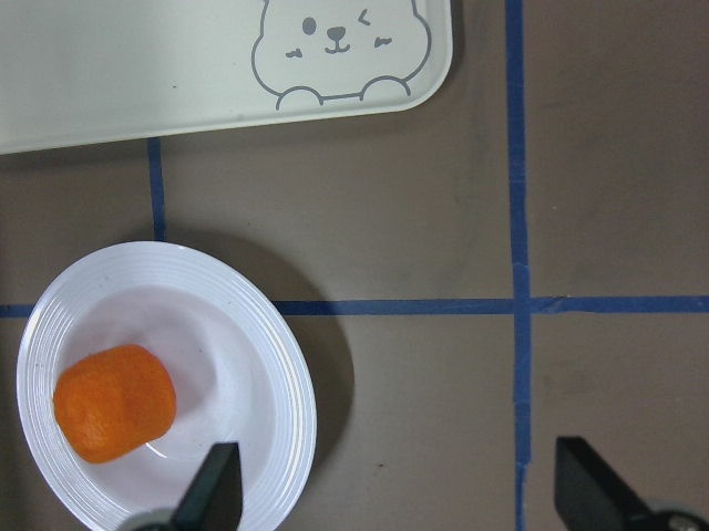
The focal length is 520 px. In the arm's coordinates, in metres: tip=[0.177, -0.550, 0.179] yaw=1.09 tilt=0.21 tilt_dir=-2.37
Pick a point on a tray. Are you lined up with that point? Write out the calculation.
Tray: pixel (96, 71)
Spot straight below the gripper: (430, 340)
Gap right in the picture ≈ -0.226 m
Gap up in the picture ≈ 0.189 m
Picture right, in the arm's axes = (cos(yaw), sin(yaw)) = (cos(1.09), sin(1.09)) = (0.462, 0.887)
Picture up, in the arm's axes = (-sin(yaw), cos(yaw)) = (-0.887, 0.462)
Move = gap right × picture right + gap up × picture up = -0.226 × (0.462, 0.887) + 0.189 × (-0.887, 0.462) = (-0.272, -0.113) m
Target = tip + move = (0.177, -0.550) + (-0.272, -0.113) = (-0.095, -0.663) m
Length of the move = √((-0.272)² + (-0.113)²) = 0.295 m
Lined up (within 0.02 m)? 0.295 ≥ 0.02, so no
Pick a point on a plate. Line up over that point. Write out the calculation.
Plate: pixel (166, 298)
Spot straight below the gripper: (430, 340)
Gap right in the picture ≈ -0.175 m
Gap up in the picture ≈ 0.031 m
Picture right, in the arm's axes = (cos(yaw), sin(yaw)) = (cos(1.09), sin(1.09)) = (0.462, 0.887)
Picture up, in the arm's axes = (-sin(yaw), cos(yaw)) = (-0.887, 0.462)
Move = gap right × picture right + gap up × picture up = -0.175 × (0.462, 0.887) + 0.031 × (-0.887, 0.462) = (-0.108, -0.141) m
Target = tip + move = (0.177, -0.550) + (-0.108, -0.141) = (0.069, -0.691) m
Length of the move = √((-0.108)² + (-0.141)²) = 0.178 m
Lined up already (within 0.02 m)? 0.178 ≥ 0.02, so no
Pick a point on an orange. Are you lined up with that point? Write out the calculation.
Orange: pixel (114, 398)
Spot straight below the gripper: (430, 340)
Gap right in the picture ≈ -0.191 m
Gap up in the picture ≈ -0.028 m
Picture right, in the arm's axes = (cos(yaw), sin(yaw)) = (cos(1.09), sin(1.09)) = (0.462, 0.887)
Picture up, in the arm's axes = (-sin(yaw), cos(yaw)) = (-0.887, 0.462)
Move = gap right × picture right + gap up × picture up = -0.191 × (0.462, 0.887) + (-0.028) × (-0.887, 0.462) = (-0.063, -0.182) m
Target = tip + move = (0.177, -0.550) + (-0.063, -0.182) = (0.114, -0.732) m
Length of the move = √((-0.063)² + (-0.182)²) = 0.193 m
Lined up (within 0.02 m)? 0.193 ≥ 0.02, so no
